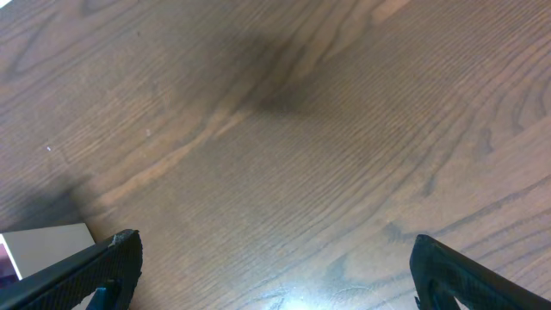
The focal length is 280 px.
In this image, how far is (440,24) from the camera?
305 millimetres

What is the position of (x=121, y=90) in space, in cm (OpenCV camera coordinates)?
(-18.9, -7.9, 34.7)

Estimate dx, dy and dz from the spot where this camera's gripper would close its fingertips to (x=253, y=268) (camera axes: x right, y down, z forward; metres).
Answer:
(-0.020, 0.086, 0.199)

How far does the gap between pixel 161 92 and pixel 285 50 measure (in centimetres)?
15.8

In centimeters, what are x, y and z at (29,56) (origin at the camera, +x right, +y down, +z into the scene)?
(-32.8, -13.1, 37.3)

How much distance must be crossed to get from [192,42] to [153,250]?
25.0 cm

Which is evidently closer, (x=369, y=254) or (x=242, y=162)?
(x=369, y=254)

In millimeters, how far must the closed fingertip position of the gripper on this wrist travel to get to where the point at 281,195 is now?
207

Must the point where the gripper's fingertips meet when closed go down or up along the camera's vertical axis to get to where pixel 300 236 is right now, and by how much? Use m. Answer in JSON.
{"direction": "down", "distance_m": 0.052}

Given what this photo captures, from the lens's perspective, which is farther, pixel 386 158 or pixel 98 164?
pixel 98 164

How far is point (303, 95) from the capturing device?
31.4 centimetres

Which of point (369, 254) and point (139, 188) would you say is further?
point (139, 188)

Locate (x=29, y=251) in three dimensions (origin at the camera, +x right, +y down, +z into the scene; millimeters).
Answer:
(-216, 86, 246)

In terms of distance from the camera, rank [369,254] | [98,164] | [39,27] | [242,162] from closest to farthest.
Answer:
[369,254], [242,162], [98,164], [39,27]

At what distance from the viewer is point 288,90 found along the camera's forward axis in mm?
317

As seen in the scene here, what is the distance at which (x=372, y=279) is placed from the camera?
0.277m

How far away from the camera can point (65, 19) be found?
375mm

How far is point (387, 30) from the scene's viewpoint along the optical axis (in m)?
0.312

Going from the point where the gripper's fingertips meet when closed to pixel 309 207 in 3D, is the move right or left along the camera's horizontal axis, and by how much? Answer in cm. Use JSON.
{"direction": "right", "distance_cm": 3.9}

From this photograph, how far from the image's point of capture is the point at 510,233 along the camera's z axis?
10.49 inches

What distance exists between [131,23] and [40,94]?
5.97 inches

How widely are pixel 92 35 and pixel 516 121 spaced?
1.666ft

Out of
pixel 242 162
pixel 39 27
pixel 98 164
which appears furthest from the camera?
pixel 39 27

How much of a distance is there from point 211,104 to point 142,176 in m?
0.116

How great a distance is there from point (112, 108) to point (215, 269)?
0.233m

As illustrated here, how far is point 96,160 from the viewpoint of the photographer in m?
0.337

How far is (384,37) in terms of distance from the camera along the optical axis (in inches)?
12.27
